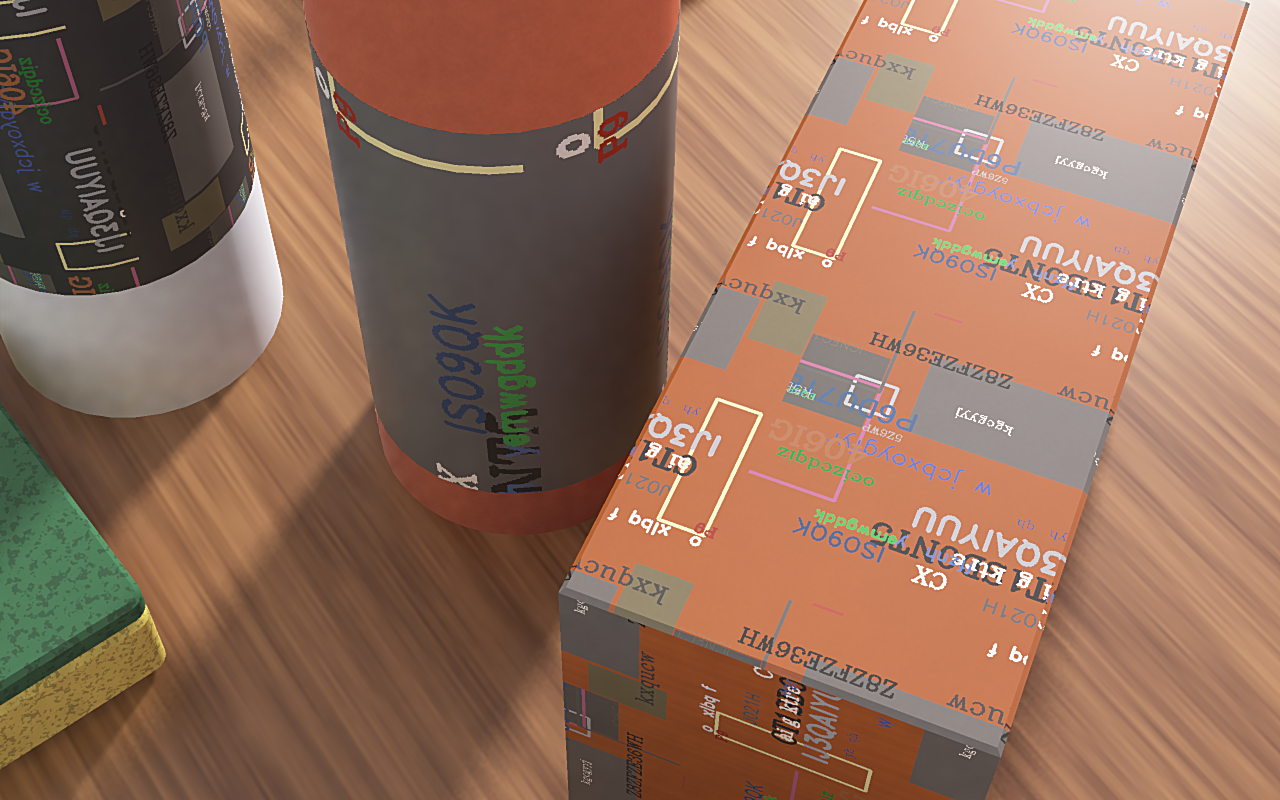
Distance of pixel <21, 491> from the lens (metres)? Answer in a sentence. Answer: That's 0.345 m.
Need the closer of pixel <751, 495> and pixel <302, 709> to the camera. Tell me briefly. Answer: Pixel <751, 495>, by the look of it.
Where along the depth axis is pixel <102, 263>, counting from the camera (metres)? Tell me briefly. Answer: Close to 0.348 m.
